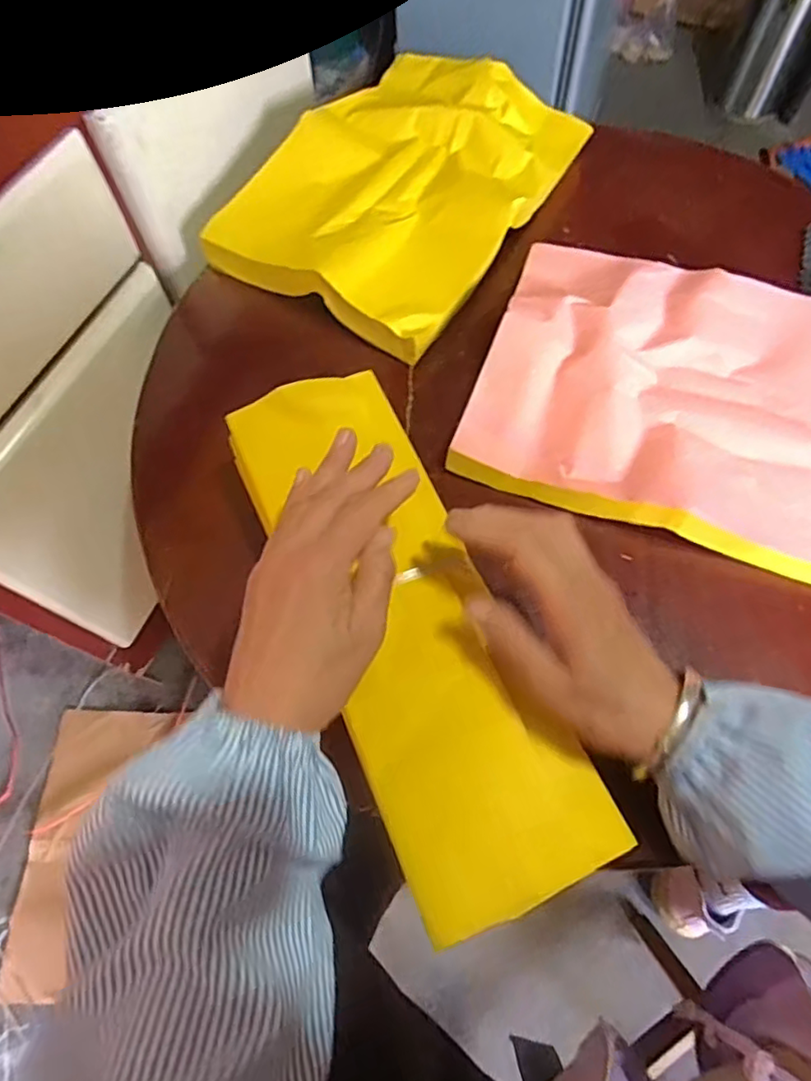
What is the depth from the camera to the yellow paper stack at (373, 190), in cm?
60.7
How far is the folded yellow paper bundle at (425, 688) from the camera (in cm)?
38.2
